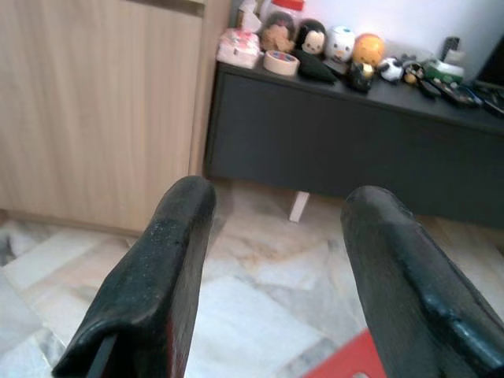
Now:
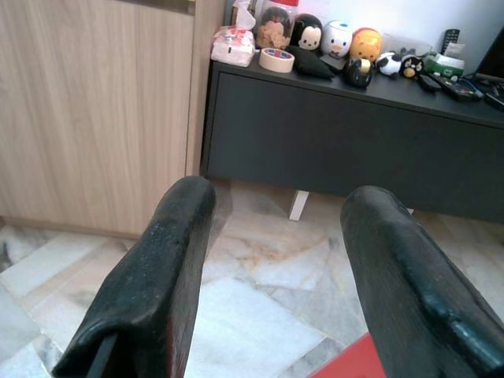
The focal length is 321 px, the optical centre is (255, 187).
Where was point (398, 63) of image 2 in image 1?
[399, 69]
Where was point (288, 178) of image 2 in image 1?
[289, 179]
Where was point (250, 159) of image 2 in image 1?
[253, 159]
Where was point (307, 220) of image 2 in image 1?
[307, 222]
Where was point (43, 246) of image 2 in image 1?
[46, 240]
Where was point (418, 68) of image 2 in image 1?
[418, 74]
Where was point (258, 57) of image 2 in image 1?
[263, 60]
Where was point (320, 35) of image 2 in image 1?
[323, 40]
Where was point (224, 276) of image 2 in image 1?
[225, 275]
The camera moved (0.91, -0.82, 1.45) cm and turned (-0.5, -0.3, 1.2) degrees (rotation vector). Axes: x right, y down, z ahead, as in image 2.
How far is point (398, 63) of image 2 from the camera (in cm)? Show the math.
Match in image 1: (399, 69)
Lens distortion: small
Without the rotation = (399, 69) rotated by (0.5, 0.3, -1.2) degrees = (399, 62)
Parallax in x = 399 - 398 = 1 px, too small to triangulate
Depth ≈ 97.9 cm
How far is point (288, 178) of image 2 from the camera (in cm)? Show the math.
Match in image 1: (289, 179)
Lens distortion: small
Without the rotation = (289, 179) rotated by (0.5, 0.3, -1.2) degrees = (291, 175)
Parallax in x = 291 - 288 = 3 px, too small to triangulate
Depth ≈ 96.8 cm
